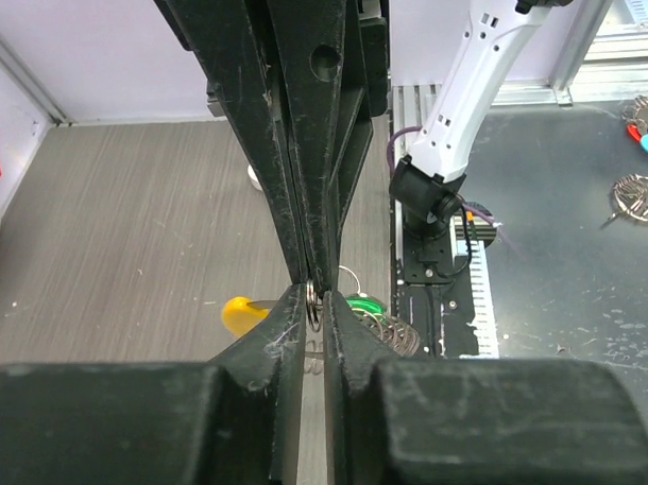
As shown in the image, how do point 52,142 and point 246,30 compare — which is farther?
point 52,142

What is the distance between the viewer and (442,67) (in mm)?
749

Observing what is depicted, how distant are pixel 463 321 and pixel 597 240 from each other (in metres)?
0.233

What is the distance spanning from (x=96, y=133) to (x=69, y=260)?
29.5cm

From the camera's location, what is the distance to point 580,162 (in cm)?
66.2

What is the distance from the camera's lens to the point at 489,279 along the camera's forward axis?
1.909 feet

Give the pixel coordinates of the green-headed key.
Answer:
(368, 306)

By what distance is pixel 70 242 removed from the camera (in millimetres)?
697

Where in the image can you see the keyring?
(314, 298)

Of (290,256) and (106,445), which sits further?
(290,256)

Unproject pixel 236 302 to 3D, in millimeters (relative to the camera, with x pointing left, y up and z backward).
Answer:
(38, -26, -178)

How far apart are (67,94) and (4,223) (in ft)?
0.951

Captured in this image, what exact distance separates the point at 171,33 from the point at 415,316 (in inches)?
24.27

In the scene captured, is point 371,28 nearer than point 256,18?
No

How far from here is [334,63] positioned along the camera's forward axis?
11.7cm

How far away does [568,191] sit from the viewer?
0.638 metres

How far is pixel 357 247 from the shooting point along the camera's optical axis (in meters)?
0.632

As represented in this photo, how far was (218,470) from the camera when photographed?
0.045 meters

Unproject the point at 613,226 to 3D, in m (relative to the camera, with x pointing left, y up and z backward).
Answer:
(-0.418, 0.023, -0.600)
